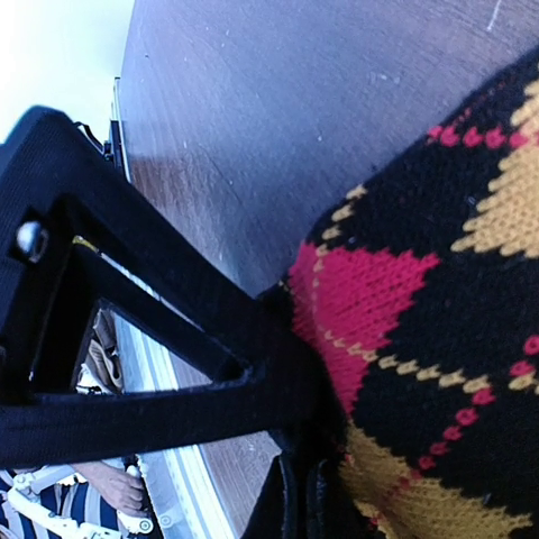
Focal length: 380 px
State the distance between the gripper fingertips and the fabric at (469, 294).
7.3 centimeters.
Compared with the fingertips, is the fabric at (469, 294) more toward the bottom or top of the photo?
Top.
